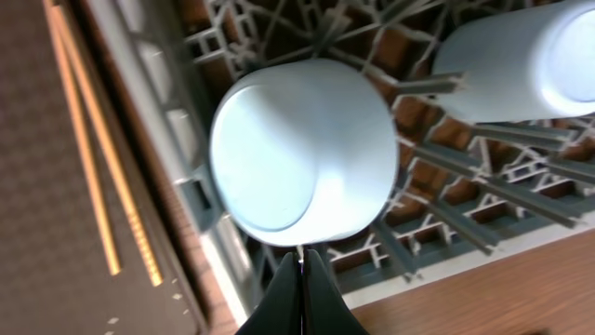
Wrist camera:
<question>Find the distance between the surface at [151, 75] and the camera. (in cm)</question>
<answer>Around 16.0 centimeters.</answer>
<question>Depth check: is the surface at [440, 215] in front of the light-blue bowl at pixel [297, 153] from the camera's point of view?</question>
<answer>No.</answer>
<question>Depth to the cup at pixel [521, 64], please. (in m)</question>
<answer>Around 0.152 meters.</answer>
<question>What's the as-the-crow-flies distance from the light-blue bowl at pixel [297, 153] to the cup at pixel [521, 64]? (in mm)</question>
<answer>Around 122 millimeters.</answer>
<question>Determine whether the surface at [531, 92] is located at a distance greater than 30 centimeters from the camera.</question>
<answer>No.</answer>
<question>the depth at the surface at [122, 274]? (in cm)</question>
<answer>Around 27.8 centimeters.</answer>
